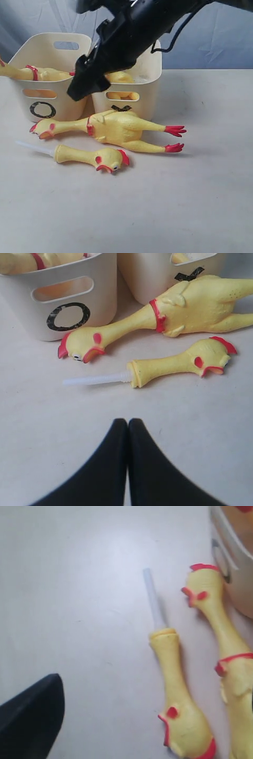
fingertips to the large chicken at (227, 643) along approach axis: 16.8cm.
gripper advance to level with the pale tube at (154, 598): 27.5cm.
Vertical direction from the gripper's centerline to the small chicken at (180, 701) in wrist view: Down.
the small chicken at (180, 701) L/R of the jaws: Right.
